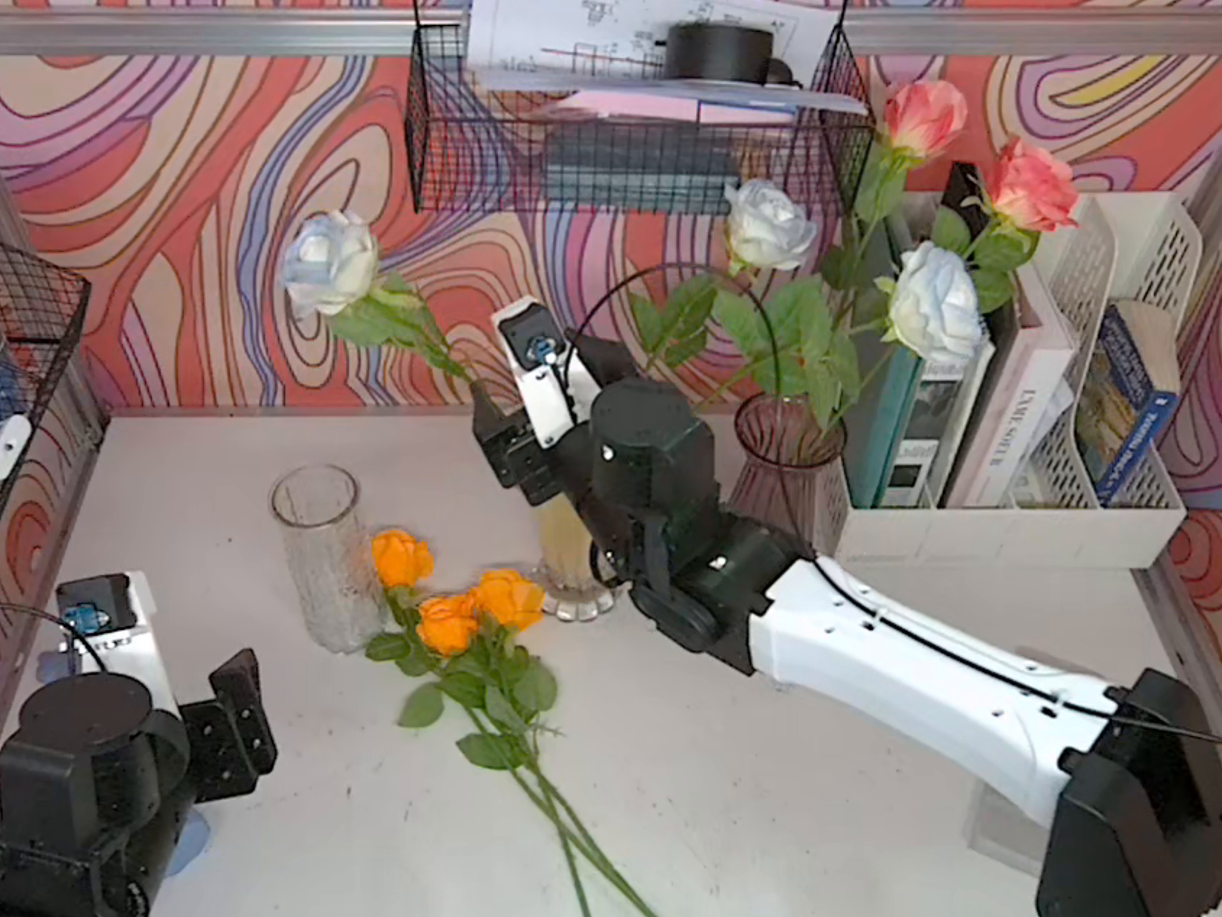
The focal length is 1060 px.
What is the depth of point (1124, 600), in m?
1.069
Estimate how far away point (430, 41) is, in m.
0.899
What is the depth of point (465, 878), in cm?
91.2
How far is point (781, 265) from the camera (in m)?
0.825
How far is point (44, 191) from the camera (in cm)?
103.7
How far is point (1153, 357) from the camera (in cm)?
99.8
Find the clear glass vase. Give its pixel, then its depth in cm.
(327, 548), 90.6 cm
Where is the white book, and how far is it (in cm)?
(1035, 373), 91.4 cm
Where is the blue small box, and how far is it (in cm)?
(1121, 416), 103.0 cm
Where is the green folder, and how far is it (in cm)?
(889, 371), 89.7 cm
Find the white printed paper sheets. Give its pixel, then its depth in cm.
(530, 15), 86.5 cm
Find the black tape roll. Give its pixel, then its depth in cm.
(720, 52), 83.5 cm
